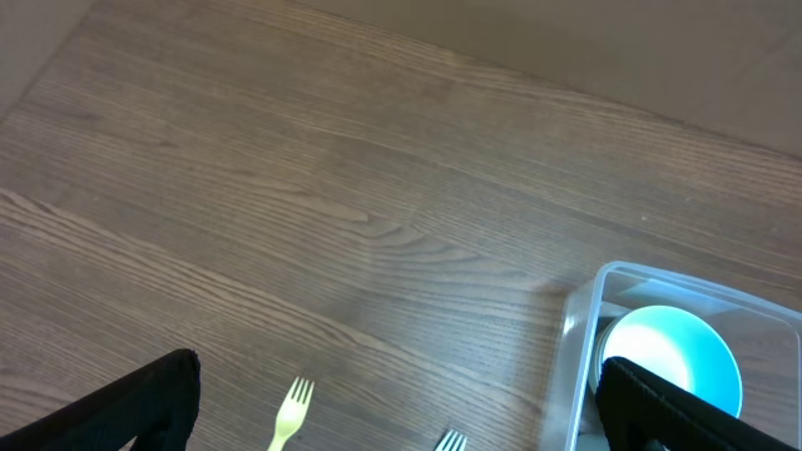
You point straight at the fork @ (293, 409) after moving 11 cm left and 26 cm down.
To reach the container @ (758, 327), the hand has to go right.
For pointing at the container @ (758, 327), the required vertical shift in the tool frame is down.
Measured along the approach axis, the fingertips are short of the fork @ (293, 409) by 21 cm.
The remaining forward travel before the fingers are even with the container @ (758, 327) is 22 cm.
